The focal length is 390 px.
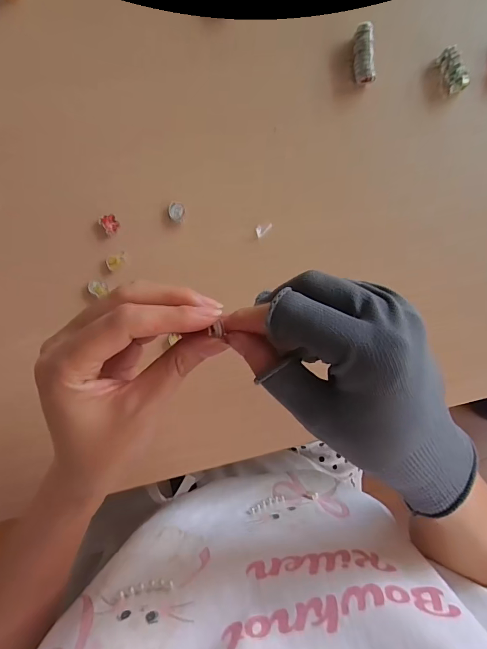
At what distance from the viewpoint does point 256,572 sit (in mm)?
231

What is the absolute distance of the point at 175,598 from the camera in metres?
0.219

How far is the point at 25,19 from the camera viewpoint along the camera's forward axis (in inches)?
11.23

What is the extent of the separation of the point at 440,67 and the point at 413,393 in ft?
1.014

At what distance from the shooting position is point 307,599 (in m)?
0.214

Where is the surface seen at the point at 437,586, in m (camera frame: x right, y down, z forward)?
(0.116, 0.156, 0.230)

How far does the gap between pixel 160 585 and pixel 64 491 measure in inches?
3.19

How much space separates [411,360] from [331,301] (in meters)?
0.043

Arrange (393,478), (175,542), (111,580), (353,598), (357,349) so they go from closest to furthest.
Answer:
(357,349)
(393,478)
(353,598)
(111,580)
(175,542)

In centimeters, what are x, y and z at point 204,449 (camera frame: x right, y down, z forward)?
(-3.0, 9.6, 29.8)

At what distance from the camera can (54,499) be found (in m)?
0.216

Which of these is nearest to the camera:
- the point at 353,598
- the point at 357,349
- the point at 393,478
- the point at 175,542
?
the point at 357,349

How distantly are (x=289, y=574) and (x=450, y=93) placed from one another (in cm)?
38.9

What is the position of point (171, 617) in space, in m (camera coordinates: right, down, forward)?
(-0.039, 0.159, 0.210)

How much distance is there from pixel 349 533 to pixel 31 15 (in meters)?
0.440

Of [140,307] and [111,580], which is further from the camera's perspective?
[111,580]

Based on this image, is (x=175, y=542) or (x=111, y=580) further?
(x=175, y=542)

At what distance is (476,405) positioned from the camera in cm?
103.0

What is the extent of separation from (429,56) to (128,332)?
0.345 m

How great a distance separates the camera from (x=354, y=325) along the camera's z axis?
0.166 metres

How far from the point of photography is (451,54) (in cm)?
31.9

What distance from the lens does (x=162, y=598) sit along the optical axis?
0.220 m

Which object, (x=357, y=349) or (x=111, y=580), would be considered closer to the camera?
(x=357, y=349)
